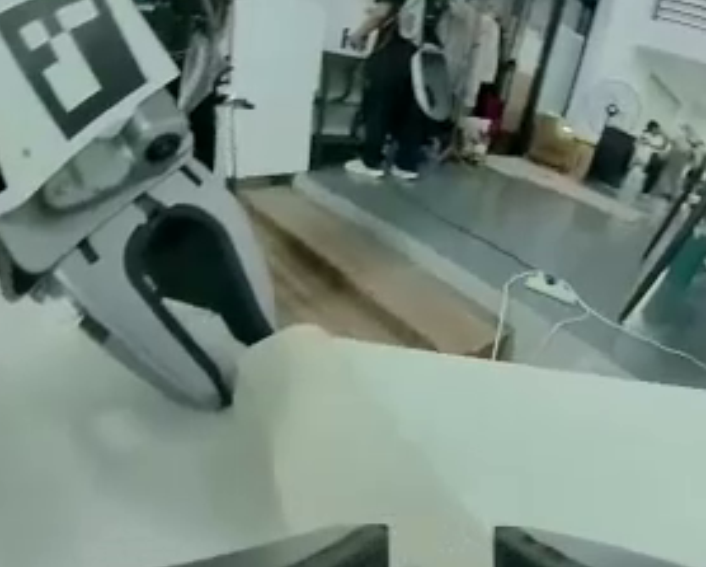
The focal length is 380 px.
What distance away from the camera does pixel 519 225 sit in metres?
2.17

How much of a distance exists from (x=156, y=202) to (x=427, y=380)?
0.604 ft

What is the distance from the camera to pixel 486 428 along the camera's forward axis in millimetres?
205

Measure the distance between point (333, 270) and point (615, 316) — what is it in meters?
1.19

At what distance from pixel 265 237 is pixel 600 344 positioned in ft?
5.51

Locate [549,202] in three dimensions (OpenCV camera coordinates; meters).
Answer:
(1.533, -0.692, 2.822)

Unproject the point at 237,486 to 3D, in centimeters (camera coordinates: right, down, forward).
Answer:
(-5.6, 9.0, 16.3)

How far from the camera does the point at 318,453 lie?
0.18 m

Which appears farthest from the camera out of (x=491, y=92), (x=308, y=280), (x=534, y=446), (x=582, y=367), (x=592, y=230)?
(x=491, y=92)

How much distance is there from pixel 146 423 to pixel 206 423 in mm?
34

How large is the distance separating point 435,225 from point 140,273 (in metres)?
1.91

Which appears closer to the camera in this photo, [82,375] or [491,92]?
[82,375]

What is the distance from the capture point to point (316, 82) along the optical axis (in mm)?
2310

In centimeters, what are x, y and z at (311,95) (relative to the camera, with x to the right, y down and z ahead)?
(-28.0, -114.1, 233.3)

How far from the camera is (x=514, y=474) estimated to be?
0.18 metres

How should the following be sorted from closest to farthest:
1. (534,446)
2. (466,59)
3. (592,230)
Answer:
1. (534,446)
2. (592,230)
3. (466,59)

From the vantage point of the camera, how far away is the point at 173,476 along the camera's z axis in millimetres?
165

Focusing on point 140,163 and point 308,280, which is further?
point 308,280

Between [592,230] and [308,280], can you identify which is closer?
[308,280]

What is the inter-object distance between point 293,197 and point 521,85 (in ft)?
11.98

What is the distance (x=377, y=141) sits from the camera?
261.9 cm

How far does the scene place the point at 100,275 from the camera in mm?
157

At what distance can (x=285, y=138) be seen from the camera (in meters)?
2.38
